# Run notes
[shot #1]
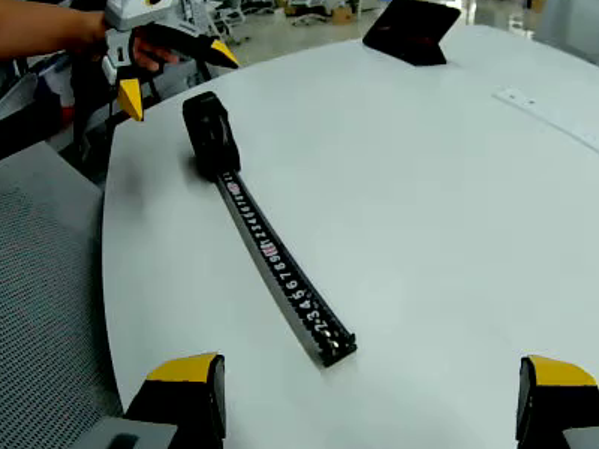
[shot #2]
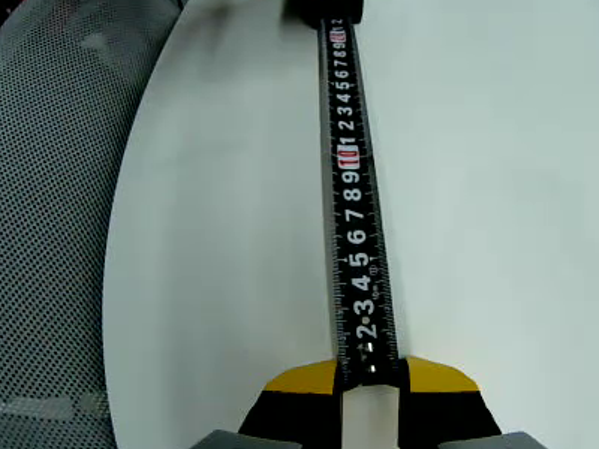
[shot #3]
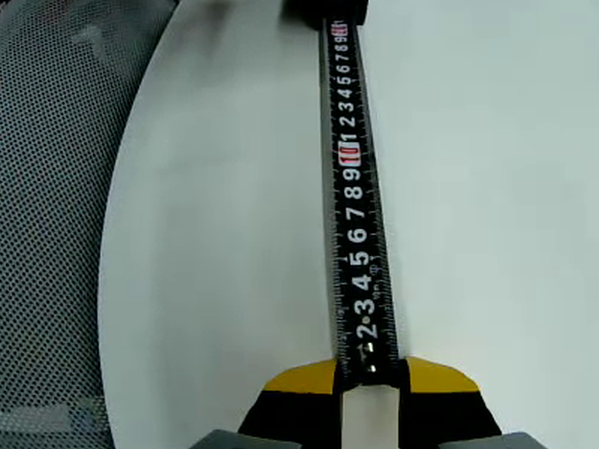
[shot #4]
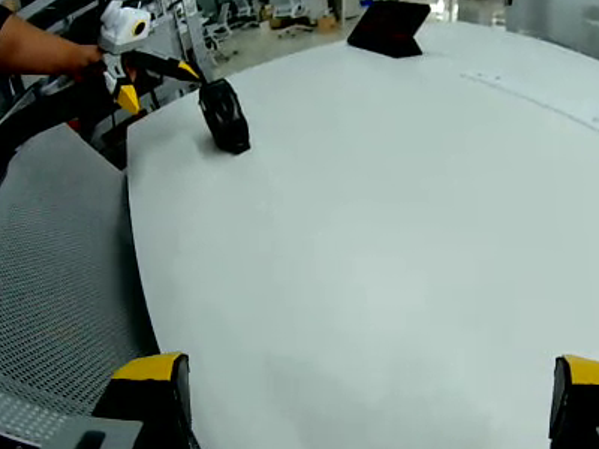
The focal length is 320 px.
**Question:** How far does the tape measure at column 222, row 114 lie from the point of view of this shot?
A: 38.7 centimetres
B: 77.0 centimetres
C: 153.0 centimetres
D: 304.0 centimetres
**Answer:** A

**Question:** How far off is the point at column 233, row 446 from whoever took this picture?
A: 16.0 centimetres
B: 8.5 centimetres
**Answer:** A

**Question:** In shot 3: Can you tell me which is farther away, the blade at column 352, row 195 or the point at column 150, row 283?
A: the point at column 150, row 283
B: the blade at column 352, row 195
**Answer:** A

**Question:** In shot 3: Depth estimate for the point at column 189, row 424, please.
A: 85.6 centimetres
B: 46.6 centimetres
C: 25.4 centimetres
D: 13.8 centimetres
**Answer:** D

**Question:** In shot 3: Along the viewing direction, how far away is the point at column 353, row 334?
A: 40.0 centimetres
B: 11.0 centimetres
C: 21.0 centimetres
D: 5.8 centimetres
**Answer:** B

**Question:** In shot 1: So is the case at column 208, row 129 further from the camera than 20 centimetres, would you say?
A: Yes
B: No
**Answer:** A

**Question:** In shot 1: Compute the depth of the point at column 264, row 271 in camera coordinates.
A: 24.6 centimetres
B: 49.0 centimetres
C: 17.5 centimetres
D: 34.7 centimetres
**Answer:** A

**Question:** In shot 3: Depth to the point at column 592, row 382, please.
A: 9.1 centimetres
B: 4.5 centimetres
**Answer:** A

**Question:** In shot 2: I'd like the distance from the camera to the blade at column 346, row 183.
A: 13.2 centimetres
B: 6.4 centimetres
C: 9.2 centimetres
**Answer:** A

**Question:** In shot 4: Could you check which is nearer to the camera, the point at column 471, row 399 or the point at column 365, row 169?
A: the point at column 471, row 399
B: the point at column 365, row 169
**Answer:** A

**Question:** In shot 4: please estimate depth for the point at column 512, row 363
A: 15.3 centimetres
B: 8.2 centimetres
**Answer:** A

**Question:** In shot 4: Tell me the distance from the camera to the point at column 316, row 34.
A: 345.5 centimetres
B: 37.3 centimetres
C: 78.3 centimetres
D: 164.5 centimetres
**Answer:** A

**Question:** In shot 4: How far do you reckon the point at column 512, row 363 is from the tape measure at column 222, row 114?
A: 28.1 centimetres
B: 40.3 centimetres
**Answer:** B

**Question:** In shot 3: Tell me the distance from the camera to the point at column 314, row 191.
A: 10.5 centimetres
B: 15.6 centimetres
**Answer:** B

